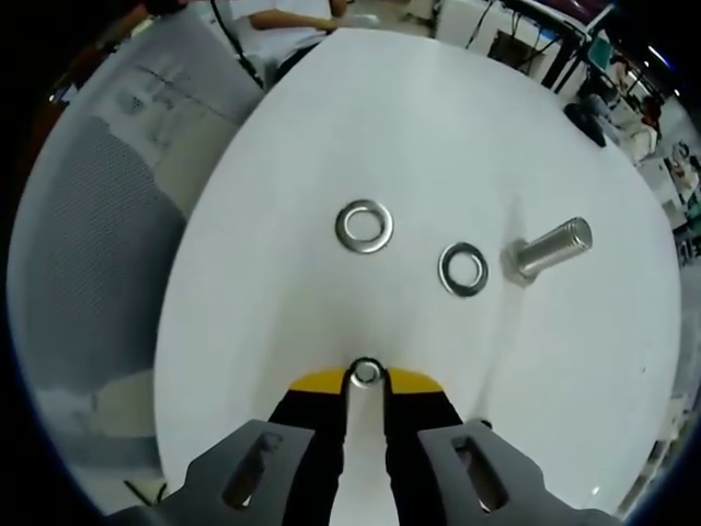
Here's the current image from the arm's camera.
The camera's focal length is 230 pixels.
How far off is the small silver metal washer at (366, 374) from whoever took this picture in cm? No need to be exact. Number only. 12
